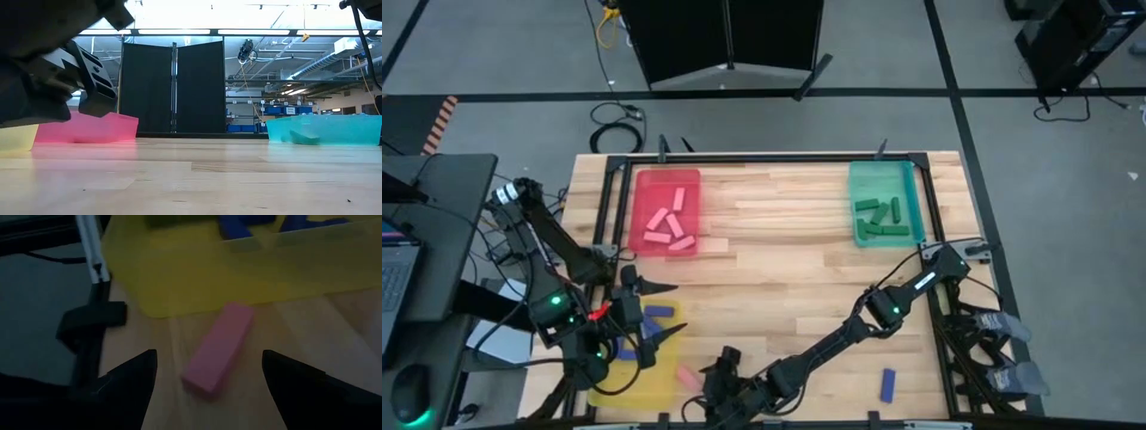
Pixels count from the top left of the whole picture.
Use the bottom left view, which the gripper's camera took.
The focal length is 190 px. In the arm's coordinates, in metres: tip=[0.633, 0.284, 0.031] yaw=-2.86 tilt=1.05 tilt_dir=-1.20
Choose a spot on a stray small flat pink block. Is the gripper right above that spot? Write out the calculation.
Stray small flat pink block: at (218, 346)
Going straight down, the gripper lands at: (214, 373)
Error right in the image ≈ 0.004 m
Error up in the image ≈ 0.020 m
Image right, in the arm's axes = (cos(yaw), sin(yaw)) = (cos(-2.86), sin(-2.86)) = (-0.961, -0.278)
Image up, in the arm's axes = (-sin(yaw), cos(yaw)) = (0.278, -0.961)
Move = error right * image right + error up * image up = 0.004 * (-0.961, -0.278) + 0.020 * (0.278, -0.961) = (0.002, -0.020) m
Goal = tip + move = (0.633, 0.284) + (0.002, -0.020) = (0.635, 0.264) m
Length of the move = sqrt(0.002^2 + (-0.020)^2) = 0.02010 m
Lined up (within 0.02 m)? 0.02010 >= 0.02, so no
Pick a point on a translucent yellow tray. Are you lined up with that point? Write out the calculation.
Translucent yellow tray: at (239, 268)
Going straight down, the gripper lands at: (214, 373)
Error right in the image ≈ 0.025 m
Error up in the image ≈ 0.065 m
Image right, in the arm's axes = (cos(yaw), sin(yaw)) = (cos(-2.86), sin(-2.86)) = (-0.961, -0.278)
Image up, in the arm's axes = (-sin(yaw), cos(yaw)) = (0.278, -0.961)
Move = error right * image right + error up * image up = 0.025 * (-0.961, -0.278) + 0.065 * (0.278, -0.961) = (-0.006, -0.069) m
Goal = tip + move = (0.633, 0.284) + (-0.006, -0.069) = (0.627, 0.215) m
Length of the move = sqrt((-0.006)^2 + (-0.069)^2) = 0.069 m
Lined up (within 0.02 m)? 0.069 >= 0.02, so no
